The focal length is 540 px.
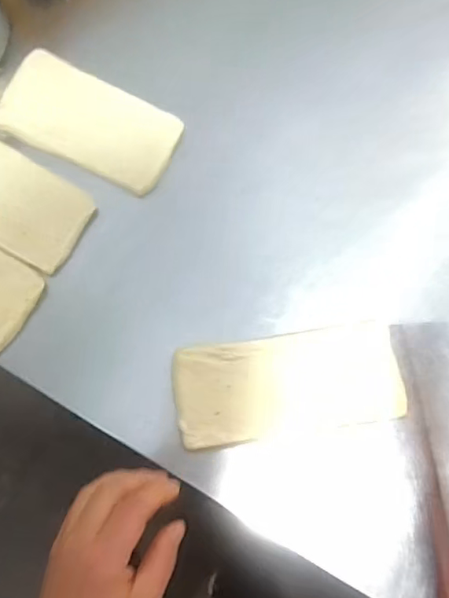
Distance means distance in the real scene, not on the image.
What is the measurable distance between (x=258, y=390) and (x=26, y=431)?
0.952 meters

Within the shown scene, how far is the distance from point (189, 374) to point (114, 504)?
14.0 cm

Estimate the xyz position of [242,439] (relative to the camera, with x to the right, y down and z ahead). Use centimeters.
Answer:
(1.6, 12.5, 48.5)

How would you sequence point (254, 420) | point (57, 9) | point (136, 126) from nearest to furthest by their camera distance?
point (254, 420), point (136, 126), point (57, 9)

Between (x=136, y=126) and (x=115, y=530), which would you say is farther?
(x=136, y=126)

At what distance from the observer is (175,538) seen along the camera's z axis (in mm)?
392

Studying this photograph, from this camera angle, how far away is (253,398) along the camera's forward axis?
0.491 metres

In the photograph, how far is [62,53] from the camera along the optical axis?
62.1 centimetres

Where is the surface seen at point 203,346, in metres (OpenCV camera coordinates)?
(-0.020, 0.043, 0.488)

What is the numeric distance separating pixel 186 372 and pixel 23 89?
33.0 centimetres

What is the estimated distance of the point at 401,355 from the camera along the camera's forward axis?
502 millimetres

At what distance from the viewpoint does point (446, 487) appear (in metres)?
0.488

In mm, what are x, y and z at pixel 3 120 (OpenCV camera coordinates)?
(-218, -176, 522)

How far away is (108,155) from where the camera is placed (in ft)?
1.738

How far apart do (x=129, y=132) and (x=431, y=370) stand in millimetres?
370

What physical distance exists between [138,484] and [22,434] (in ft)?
3.237

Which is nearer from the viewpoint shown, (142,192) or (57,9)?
(142,192)

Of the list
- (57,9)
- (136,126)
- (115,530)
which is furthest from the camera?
(57,9)

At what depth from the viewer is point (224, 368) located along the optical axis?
488 millimetres

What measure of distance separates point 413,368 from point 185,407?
20.9 cm

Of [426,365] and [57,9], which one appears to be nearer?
[426,365]

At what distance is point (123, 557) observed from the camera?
0.351 metres

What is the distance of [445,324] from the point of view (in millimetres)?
532
